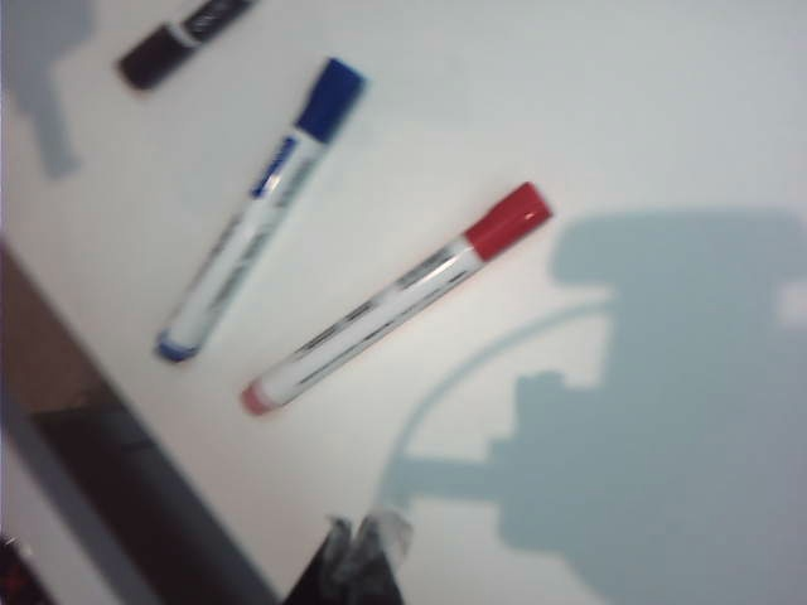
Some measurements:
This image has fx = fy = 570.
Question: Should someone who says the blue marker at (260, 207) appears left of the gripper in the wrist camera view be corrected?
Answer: no

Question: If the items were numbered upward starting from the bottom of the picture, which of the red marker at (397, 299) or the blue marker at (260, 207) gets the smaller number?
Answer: the red marker

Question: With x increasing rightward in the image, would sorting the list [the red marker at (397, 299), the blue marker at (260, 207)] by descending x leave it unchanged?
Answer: yes

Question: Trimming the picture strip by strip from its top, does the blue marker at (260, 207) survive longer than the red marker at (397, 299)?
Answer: no

